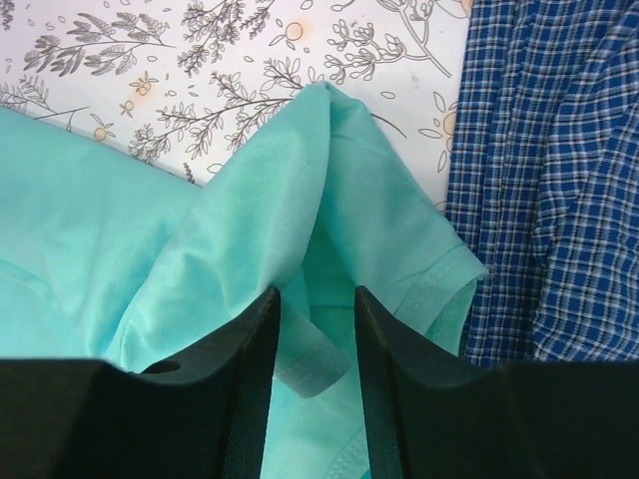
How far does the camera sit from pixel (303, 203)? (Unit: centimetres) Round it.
14 cm or so.
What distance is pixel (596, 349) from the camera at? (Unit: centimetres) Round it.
14 cm.
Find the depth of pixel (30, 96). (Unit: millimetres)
Pixel (30, 96) sits about 250 mm away.
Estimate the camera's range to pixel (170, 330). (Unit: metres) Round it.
Estimated at 0.19 m.
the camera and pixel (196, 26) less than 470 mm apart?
yes
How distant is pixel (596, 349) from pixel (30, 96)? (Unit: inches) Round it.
They're about 13 in apart.
